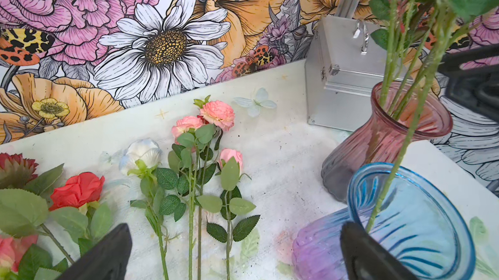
Question: Sweeping your eyes left to right across the picture, which one do you see second, the pink vase at (373, 144) or the red rose at (81, 190)?
Answer: The pink vase.

Question: If this scene were split into depth-ordered layers for compositing, would the layer for the pink vase at (373, 144) sit below the layer for the blue vase at (419, 227)?
Answer: Yes.

Question: If the robot was trying to centre the blue vase at (419, 227), did its aim overshoot to the left?
Answer: Yes.

Question: For a person standing opposite the camera and facing it, which side of the red rose at (81, 190) is the blue vase at (419, 227) on from their point of view, left or right?
Answer: Left.

Question: If the photo were read like a map with north at the top, which of the pink vase at (373, 144) or the red rose at (81, 190) would be further north?
Answer: The pink vase.

Question: If the pink vase at (373, 144) and the blue vase at (419, 227) were towed in a line straight toward the camera, would the pink vase at (373, 144) be in front?
Answer: No.

